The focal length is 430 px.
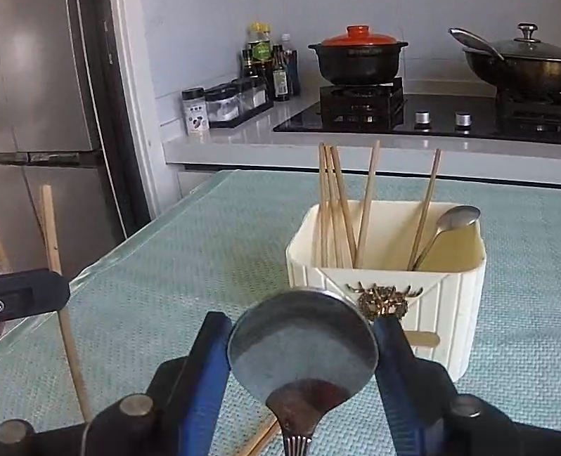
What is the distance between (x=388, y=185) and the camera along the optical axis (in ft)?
2.447

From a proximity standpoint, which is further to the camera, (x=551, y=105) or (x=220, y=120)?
(x=220, y=120)

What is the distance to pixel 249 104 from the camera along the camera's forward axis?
1125 mm

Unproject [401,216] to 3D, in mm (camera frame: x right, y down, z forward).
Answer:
(118, -11, 411)

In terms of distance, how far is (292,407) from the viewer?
3.85 inches

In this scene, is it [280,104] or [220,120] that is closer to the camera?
[220,120]

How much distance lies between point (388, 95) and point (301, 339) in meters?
0.980

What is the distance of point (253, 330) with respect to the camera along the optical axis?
0.106m

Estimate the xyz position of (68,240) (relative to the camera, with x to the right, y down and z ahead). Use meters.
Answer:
(-0.667, 0.045, 1.245)

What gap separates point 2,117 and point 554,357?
1510 millimetres

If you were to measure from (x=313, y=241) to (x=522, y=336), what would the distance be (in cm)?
23.6

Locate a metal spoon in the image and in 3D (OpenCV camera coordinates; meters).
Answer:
(451,225), at (0.154, -0.002, 0.369)

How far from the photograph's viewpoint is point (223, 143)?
91.7cm

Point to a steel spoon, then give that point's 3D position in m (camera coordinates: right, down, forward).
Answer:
(300, 355), at (0.005, 0.031, 0.102)

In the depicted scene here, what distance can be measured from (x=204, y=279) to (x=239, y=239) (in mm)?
105

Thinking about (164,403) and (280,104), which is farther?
(280,104)

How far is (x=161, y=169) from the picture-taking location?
99.0 centimetres

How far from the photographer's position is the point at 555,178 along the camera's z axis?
0.649 meters

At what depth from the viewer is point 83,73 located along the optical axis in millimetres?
919
